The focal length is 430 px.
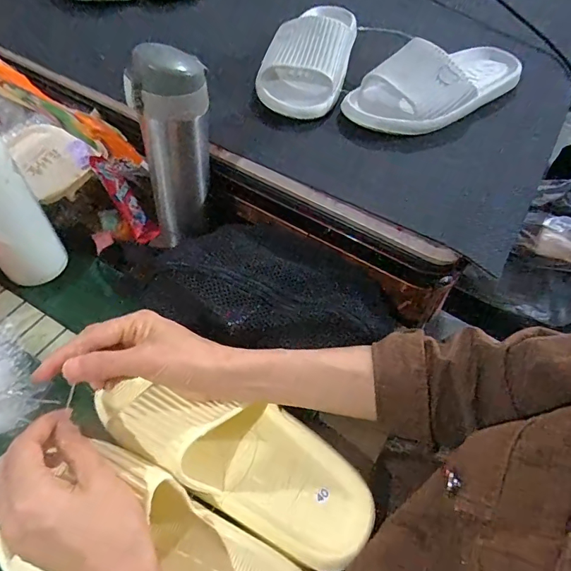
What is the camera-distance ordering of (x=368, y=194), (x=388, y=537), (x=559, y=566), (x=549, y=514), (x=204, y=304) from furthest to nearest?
(x=368, y=194) → (x=204, y=304) → (x=388, y=537) → (x=549, y=514) → (x=559, y=566)

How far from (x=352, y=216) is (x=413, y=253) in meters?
0.072

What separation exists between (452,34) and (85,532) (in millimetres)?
863

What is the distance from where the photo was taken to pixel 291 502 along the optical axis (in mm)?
364

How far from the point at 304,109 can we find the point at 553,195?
0.492 meters

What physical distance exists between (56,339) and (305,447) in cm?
28.0

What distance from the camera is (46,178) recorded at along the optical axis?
0.517 metres

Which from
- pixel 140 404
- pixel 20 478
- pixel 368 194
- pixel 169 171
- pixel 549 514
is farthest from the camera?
pixel 368 194

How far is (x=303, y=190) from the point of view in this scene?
1.485 feet

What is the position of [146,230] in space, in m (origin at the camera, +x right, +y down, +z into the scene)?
(-0.170, -0.069, 0.540)

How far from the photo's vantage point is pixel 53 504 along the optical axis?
11.23 inches

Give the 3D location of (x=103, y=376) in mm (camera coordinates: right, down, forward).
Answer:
(-134, 67, 334)

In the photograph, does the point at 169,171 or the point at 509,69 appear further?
the point at 509,69

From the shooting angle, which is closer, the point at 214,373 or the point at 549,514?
the point at 549,514

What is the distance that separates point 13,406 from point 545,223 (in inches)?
26.88

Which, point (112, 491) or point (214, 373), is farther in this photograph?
point (214, 373)

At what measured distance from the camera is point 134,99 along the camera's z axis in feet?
1.264

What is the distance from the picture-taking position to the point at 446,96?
1.580 ft

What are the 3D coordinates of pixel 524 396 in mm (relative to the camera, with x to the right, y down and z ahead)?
(175, 80, 309)

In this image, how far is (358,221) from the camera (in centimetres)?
43.4

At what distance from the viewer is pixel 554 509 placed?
22.5 cm

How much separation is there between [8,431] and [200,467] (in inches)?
6.62

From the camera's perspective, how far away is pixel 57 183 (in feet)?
1.707
